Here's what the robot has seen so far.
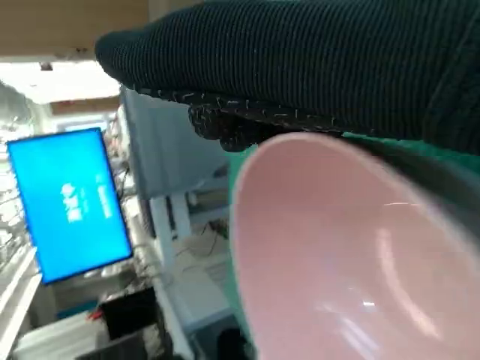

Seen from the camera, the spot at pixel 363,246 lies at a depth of 0.13 metres.
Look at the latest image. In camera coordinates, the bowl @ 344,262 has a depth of 0.14 metres.
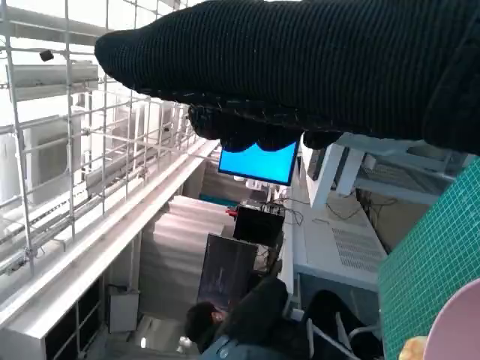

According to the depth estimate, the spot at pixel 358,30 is 0.06 metres from the camera.
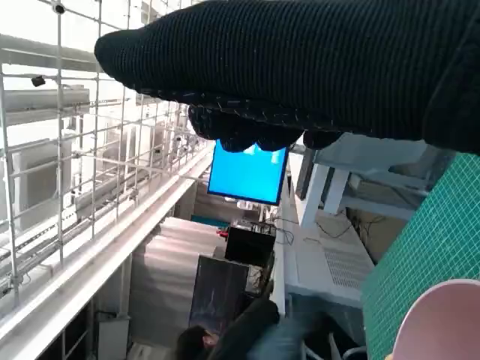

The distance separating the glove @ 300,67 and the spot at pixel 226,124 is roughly 0.05 metres.
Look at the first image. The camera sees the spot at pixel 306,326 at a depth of 0.14 metres.
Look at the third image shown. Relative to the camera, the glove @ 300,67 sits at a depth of 0.06 metres.
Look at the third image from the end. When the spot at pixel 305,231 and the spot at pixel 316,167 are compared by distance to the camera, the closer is the spot at pixel 316,167.
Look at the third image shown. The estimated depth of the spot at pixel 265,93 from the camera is 0.07 metres.
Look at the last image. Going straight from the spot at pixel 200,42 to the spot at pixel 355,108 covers 0.04 metres.
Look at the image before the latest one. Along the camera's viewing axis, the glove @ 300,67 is 0.06 metres out.
